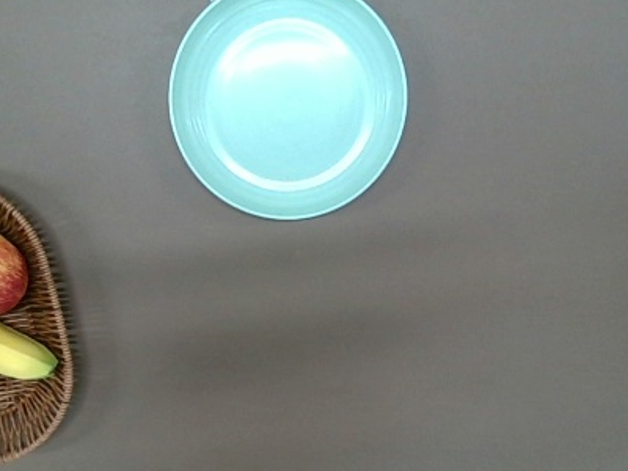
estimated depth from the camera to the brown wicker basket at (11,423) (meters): 0.55
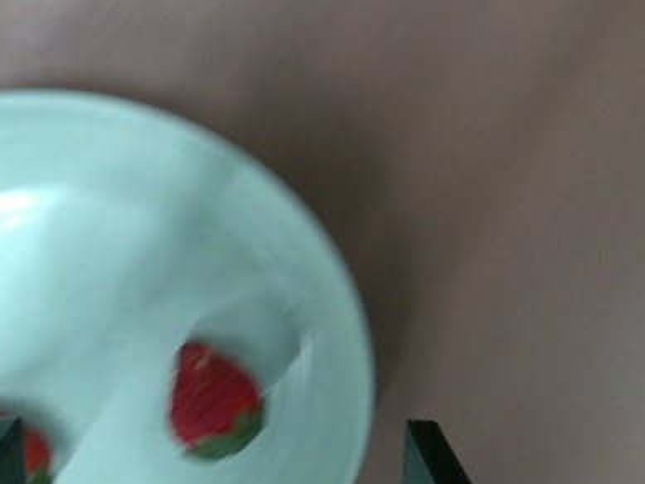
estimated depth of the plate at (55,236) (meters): 0.20
